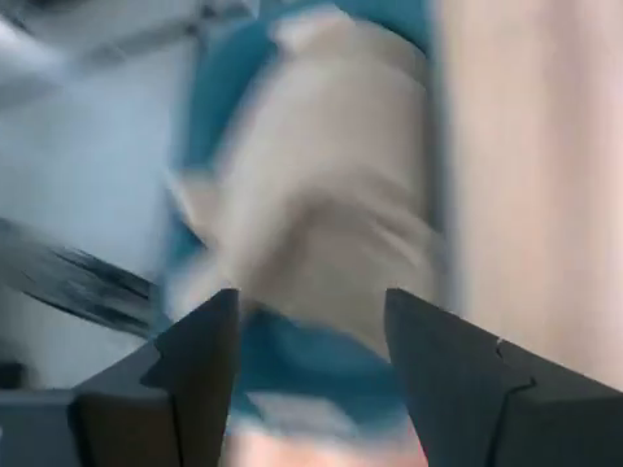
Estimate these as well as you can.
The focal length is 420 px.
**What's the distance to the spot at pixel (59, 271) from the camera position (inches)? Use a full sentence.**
The spot at pixel (59, 271) lies at roughly 45.9 inches from the camera.

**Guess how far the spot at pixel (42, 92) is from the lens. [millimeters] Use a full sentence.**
The spot at pixel (42, 92) has a depth from the camera of 2587 millimeters.

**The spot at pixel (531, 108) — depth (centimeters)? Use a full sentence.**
Along the camera's viewing axis, the spot at pixel (531, 108) is 31.0 centimeters out.

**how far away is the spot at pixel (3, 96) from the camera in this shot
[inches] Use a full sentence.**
The spot at pixel (3, 96) has a depth from the camera of 112.5 inches.

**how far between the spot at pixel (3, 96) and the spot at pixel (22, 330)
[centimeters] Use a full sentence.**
The spot at pixel (22, 330) lies at a distance from the spot at pixel (3, 96) of about 182.0 centimeters.

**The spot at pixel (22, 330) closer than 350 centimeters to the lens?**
yes

